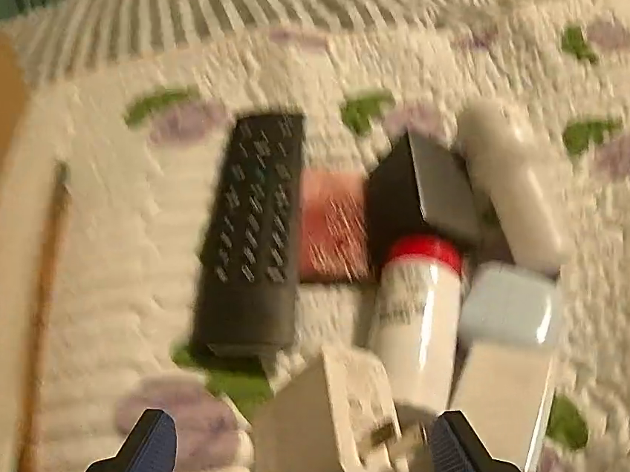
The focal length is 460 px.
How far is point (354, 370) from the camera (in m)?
0.149
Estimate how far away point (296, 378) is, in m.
0.156
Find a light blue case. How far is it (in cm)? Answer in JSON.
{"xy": [510, 306], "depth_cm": 19.1}
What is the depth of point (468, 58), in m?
0.290
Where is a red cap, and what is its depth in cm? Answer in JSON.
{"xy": [426, 252], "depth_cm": 18.7}
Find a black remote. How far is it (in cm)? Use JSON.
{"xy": [255, 238], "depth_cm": 20.1}
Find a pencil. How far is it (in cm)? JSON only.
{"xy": [45, 305], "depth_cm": 19.5}
